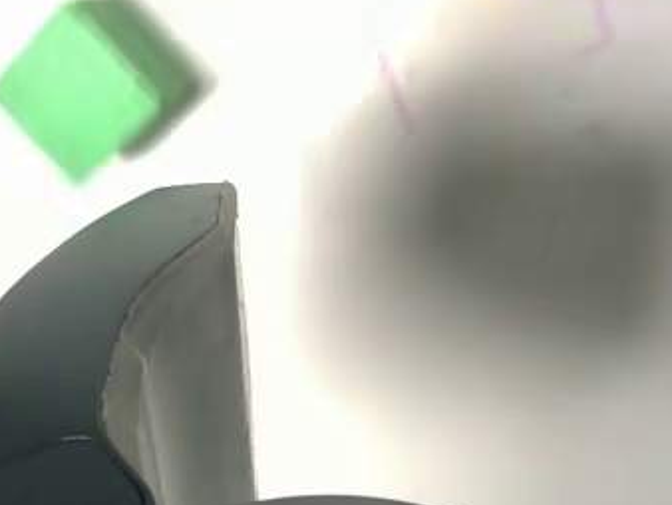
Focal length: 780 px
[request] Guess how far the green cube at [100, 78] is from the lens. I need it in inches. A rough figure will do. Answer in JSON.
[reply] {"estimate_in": 8}
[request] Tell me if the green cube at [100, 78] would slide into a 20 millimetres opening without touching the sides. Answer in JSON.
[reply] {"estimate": false}
